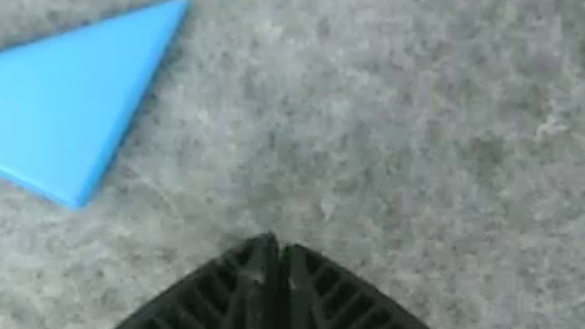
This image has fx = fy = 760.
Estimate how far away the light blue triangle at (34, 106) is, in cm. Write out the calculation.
Actual span ≈ 2.3 cm
Opposite edges: (16, 45), (65, 205)
Span in pixels = √((65 - 16)² + (205 - 45)²) = 167 px
Depth = focal length × actual span / span in pixels = 760 × 2.3 / 167 = 10.5 cm
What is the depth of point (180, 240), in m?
0.120
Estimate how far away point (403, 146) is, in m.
0.121
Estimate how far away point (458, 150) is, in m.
0.123
